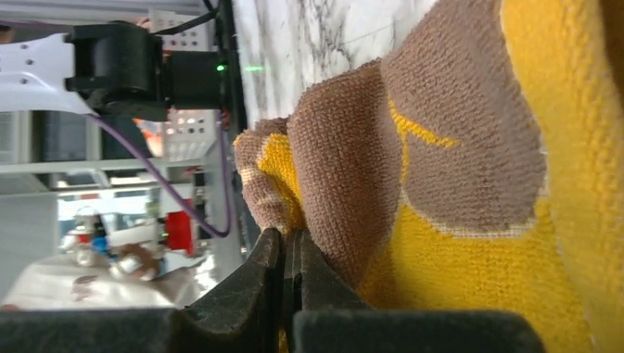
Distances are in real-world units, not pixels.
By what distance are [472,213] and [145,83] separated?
370 millimetres

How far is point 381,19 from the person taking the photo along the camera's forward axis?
145mm

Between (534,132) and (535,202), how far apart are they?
13 mm

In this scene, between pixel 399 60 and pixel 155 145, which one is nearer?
pixel 399 60

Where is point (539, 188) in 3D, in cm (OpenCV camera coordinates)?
(3.9, 0.2, 6.9)

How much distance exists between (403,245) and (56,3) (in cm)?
71.8

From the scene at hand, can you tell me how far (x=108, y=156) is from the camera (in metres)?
1.929

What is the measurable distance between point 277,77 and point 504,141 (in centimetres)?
22.3

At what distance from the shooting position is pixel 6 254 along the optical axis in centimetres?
196.7

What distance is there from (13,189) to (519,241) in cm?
239.8

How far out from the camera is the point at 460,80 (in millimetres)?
83

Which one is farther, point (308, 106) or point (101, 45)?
point (101, 45)

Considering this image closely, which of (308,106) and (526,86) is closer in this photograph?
(526,86)

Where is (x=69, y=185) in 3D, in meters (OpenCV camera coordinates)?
(-1.256, 0.048, 2.047)

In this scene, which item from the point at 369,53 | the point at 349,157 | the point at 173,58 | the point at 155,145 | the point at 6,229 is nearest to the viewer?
the point at 349,157

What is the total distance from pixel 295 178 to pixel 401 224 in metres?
0.042

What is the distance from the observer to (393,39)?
13.8 cm

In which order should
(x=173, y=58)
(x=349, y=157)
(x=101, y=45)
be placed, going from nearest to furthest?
1. (x=349, y=157)
2. (x=101, y=45)
3. (x=173, y=58)

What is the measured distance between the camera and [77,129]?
189.7 centimetres

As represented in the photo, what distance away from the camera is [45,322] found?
3.2 centimetres

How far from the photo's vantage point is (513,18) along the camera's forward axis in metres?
0.061

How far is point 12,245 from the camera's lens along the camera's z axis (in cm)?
197.9

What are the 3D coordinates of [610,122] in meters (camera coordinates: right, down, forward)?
(0.038, -0.007, 0.051)
